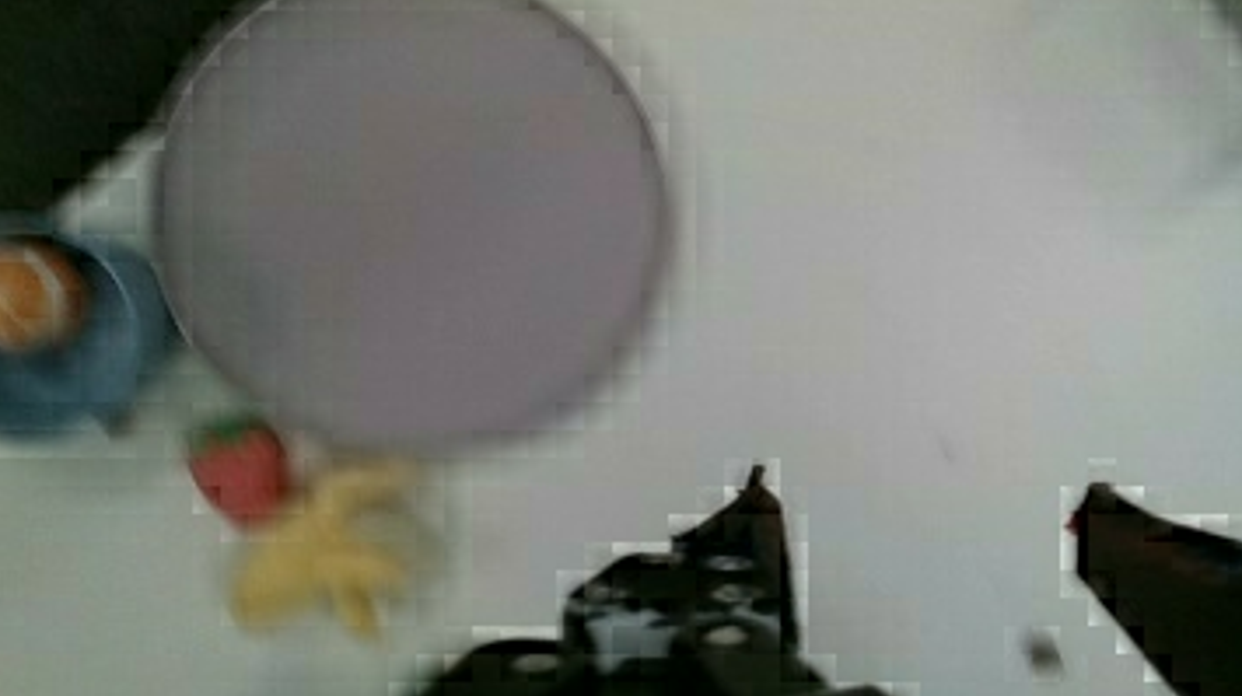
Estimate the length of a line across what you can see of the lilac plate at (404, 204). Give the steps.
True size: about 24.6 cm
Edges: (154, 182), (669, 234)
Apparent size = sqrt((669 - 154)^2 + (234 - 182)^2) = 518 px
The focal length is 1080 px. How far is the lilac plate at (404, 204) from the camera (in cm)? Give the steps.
Distance from the camera = focal length * true size / apparent size = 1080 * 24.6 / 518 = 51.3 cm
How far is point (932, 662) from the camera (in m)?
0.541
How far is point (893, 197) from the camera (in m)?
0.553
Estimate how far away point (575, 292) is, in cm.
52.8
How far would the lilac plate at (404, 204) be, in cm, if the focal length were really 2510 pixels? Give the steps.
Distance from the camera = focal length * true size / apparent size = 2510 * 24.6 / 518 = 119.2 cm
